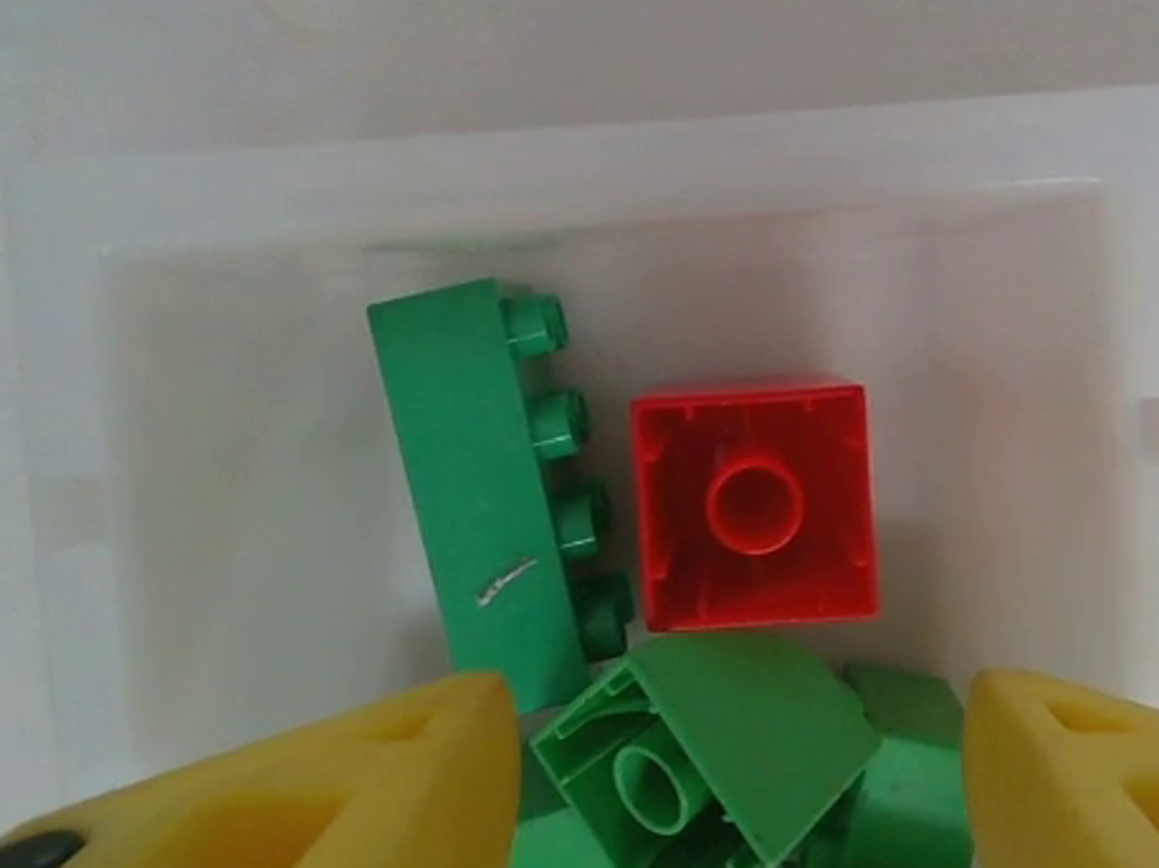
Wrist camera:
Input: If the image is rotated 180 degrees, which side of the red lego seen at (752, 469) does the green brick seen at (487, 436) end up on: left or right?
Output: right
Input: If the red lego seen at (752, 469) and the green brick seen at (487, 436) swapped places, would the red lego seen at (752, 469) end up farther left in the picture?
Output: yes
